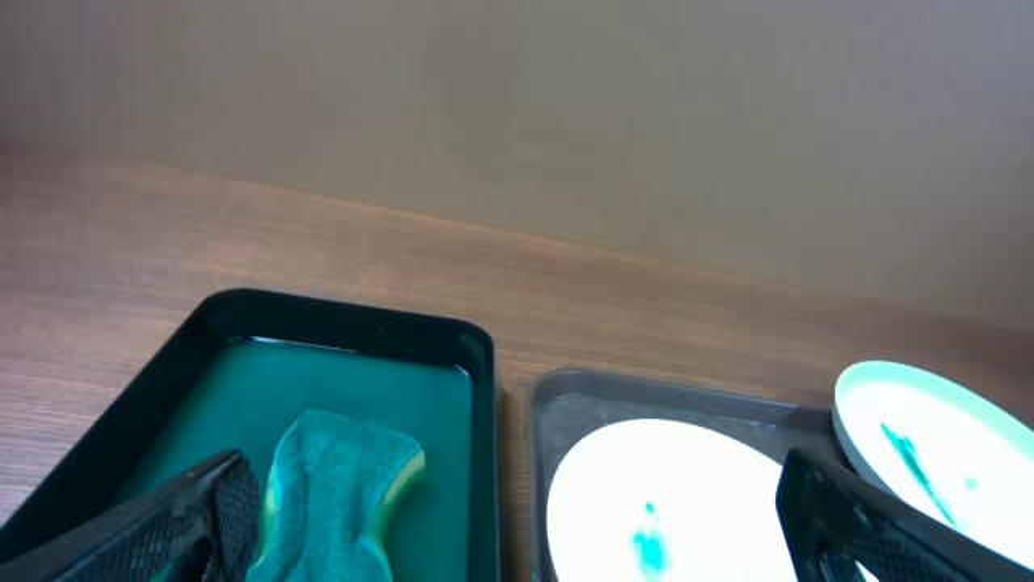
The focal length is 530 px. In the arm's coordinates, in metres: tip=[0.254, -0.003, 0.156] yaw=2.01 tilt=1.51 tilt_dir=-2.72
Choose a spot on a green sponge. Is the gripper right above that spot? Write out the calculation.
Green sponge: pixel (346, 461)
Going straight down, the gripper lands: below the image
Gap right in the image ≈ -0.055 m
Gap up in the image ≈ 0.114 m
Image right, in the arm's axes = (cos(yaw), sin(yaw)) = (cos(2.01), sin(2.01)) = (-0.425, 0.905)
Image up, in the arm's axes = (-sin(yaw), cos(yaw)) = (-0.905, -0.425)
Move = gap right × image right + gap up × image up = -0.055 × (-0.425, 0.905) + 0.114 × (-0.905, -0.425) = (-0.080, -0.098) m
Target = tip + move = (0.254, -0.003) + (-0.080, -0.098) = (0.174, -0.101) m
Length of the move = √((-0.080)² + (-0.098)²) = 0.127 m
Lined up (within 0.02 m)? 0.127 ≥ 0.02, so no
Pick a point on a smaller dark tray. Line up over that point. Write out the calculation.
Smaller dark tray: pixel (584, 398)
Going straight down, the gripper lands: below the image
Gap right in the image ≈ 0.087 m
Gap up in the image ≈ 0.229 m
Image right, in the arm's axes = (cos(yaw), sin(yaw)) = (cos(2.01), sin(2.01)) = (-0.425, 0.905)
Image up, in the arm's axes = (-sin(yaw), cos(yaw)) = (-0.905, -0.425)
Move = gap right × image right + gap up × image up = 0.087 × (-0.425, 0.905) + 0.229 × (-0.905, -0.425) = (-0.244, -0.019) m
Target = tip + move = (0.254, -0.003) + (-0.244, -0.019) = (0.010, -0.022) m
Length of the move = √((-0.244)² + (-0.019)²) = 0.245 m
Lined up before the move (within 0.02 m)? 0.245 ≥ 0.02, so no
